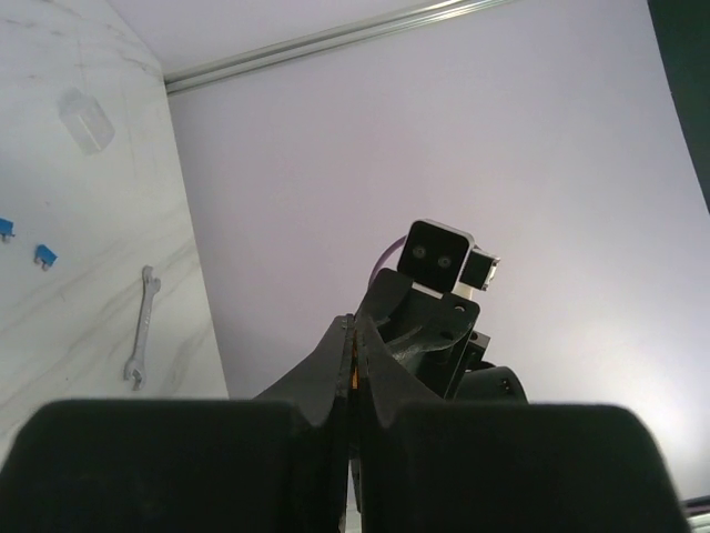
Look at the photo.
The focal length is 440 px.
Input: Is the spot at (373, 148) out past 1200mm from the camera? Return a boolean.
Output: false
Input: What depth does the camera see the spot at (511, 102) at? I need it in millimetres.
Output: In camera coordinates, the spot at (511, 102) has a depth of 799mm.
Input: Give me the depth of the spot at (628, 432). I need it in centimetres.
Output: The distance from the camera to the spot at (628, 432) is 3.3cm.
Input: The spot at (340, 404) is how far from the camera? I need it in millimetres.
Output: The z-distance from the camera to the spot at (340, 404) is 77mm.
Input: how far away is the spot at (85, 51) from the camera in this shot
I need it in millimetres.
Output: Seen from the camera, the spot at (85, 51) lies at a depth of 549mm.
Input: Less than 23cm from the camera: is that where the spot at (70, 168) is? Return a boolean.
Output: false
